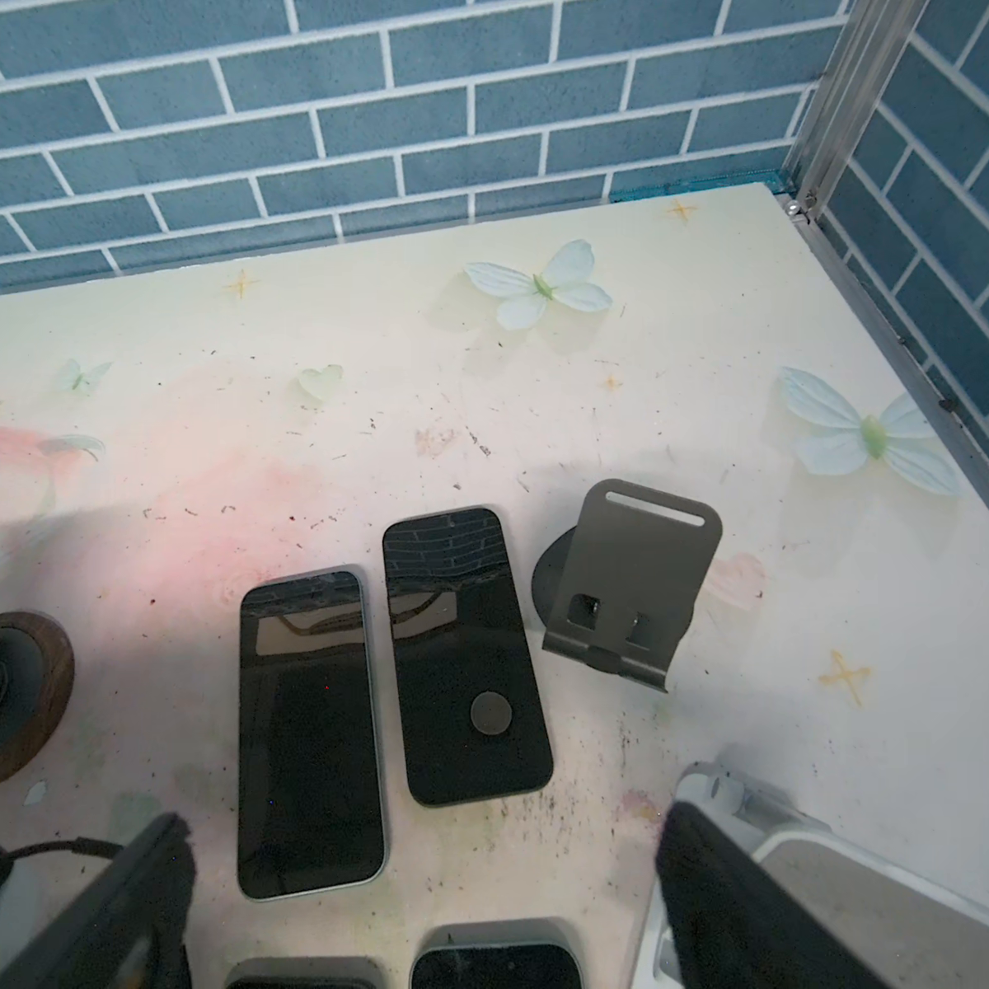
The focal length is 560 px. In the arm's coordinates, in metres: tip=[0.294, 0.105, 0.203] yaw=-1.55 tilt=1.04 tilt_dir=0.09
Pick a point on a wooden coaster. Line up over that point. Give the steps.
Wooden coaster: pixel (56, 678)
Spot straight below the gripper: (461, 873)
Error right in the image ~ -0.222 m
Error up in the image ~ 0.090 m
Image right, in the arm's axes = (cos(yaw), sin(yaw)) = (cos(-1.55), sin(-1.55)) = (0.021, -1.000)
Image up, in the arm's axes = (-sin(yaw), cos(yaw)) = (1.000, 0.021)
Move = error right * image right + error up * image up = -0.222 * (0.021, -1.000) + 0.090 * (1.000, 0.021) = (0.085, 0.224) m
Goal = tip + move = (0.294, 0.105) + (0.085, 0.224) = (0.379, 0.329) m
Length of the move = sqrt(0.085**2 + 0.224**2) = 0.240 m
Lined up before moving (within 0.02 m)? 0.240 >= 0.02, so no
